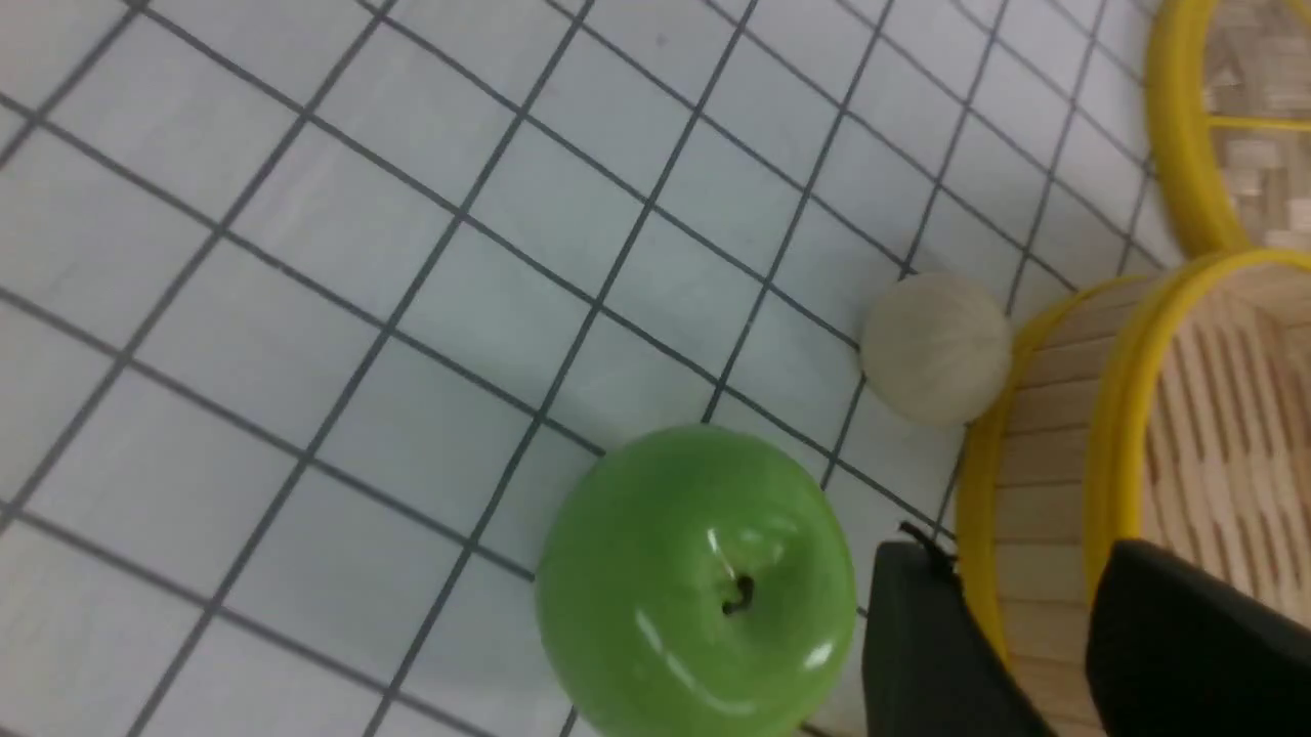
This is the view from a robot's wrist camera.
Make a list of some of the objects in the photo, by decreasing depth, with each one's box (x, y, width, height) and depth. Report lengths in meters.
- yellow basket: [1146, 0, 165, 256], 0.410 m
- wooden basket: [957, 250, 354, 485], 0.343 m
- white round object: [860, 273, 152, 153], 0.294 m
- green apple: [536, 426, 320, 311], 0.199 m

